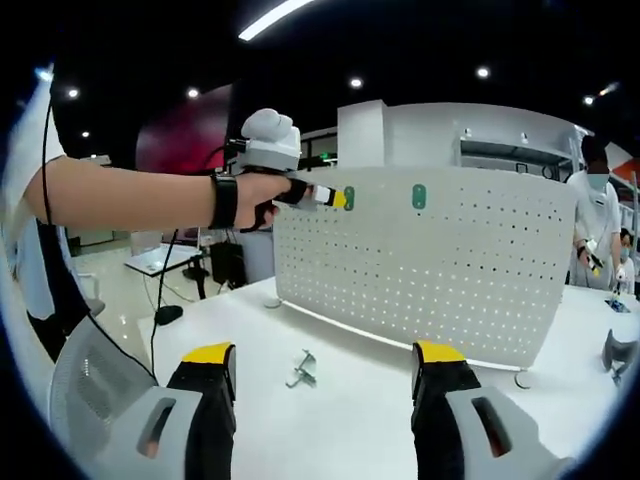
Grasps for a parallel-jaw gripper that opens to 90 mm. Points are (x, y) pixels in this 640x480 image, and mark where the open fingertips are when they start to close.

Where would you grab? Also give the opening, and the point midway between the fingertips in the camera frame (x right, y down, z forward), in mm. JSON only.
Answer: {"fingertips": [[291, 370], [311, 369]], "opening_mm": 36, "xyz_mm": [-39, 226, 340]}

